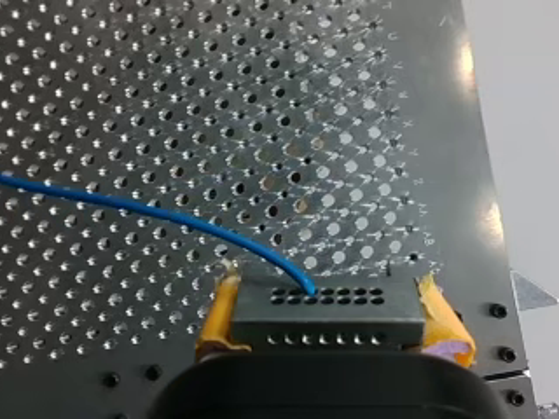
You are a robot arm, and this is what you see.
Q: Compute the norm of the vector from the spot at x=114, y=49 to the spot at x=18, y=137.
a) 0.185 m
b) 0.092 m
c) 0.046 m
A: b
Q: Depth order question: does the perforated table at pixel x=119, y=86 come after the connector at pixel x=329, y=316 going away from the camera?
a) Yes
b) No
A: a
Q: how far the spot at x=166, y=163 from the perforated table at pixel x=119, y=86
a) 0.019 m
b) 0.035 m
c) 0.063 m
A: c
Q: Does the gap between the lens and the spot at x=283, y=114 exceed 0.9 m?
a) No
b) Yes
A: a
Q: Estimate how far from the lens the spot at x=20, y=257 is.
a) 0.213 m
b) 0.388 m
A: b
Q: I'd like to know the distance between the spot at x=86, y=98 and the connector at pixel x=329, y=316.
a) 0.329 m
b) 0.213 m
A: a
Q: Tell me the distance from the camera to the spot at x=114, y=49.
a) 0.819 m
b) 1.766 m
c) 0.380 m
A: c
